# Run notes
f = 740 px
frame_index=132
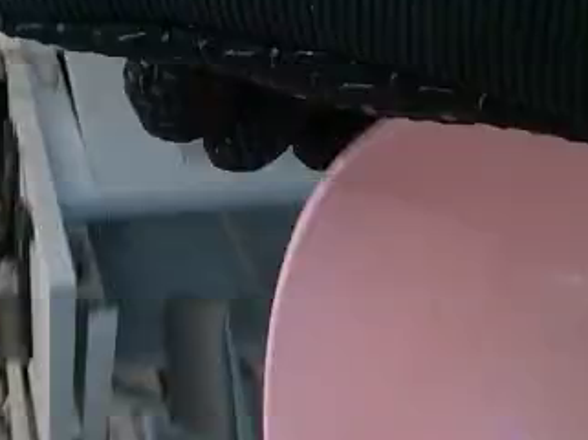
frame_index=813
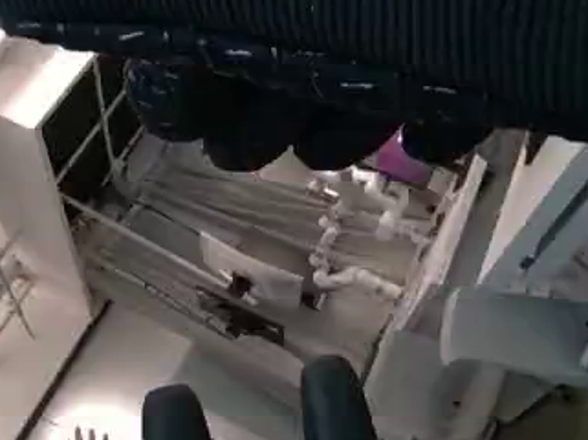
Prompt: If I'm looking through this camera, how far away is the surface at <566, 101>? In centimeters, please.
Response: 6.9 cm.

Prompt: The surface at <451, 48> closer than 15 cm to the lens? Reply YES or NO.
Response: YES.

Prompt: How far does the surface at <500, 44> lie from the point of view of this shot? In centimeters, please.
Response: 6.9 cm.

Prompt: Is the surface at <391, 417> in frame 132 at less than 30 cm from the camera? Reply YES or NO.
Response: YES.

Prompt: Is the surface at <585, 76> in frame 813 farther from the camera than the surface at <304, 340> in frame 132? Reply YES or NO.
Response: NO.

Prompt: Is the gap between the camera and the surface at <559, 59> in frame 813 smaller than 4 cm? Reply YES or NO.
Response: NO.

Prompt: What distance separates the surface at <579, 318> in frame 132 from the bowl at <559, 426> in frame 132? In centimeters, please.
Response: 2.8 cm.

